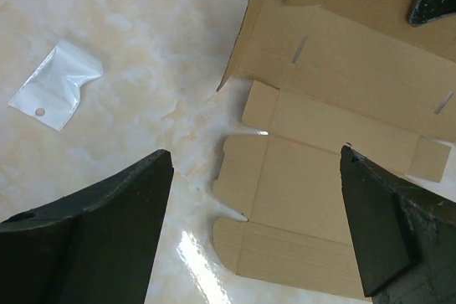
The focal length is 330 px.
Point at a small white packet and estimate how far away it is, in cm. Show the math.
Location: (49, 95)
Opposite edges: (33, 118), (83, 51)
Size in the image = sqrt((83 - 33)^2 + (118 - 51)^2) = 84 px
Real size ≈ 7.3 cm
Depth = focal length * real size / size in the image = 330 * 7.3 / 84 = 28.7 cm
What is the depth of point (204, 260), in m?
0.304
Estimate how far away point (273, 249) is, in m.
0.323
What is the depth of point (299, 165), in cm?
34.7
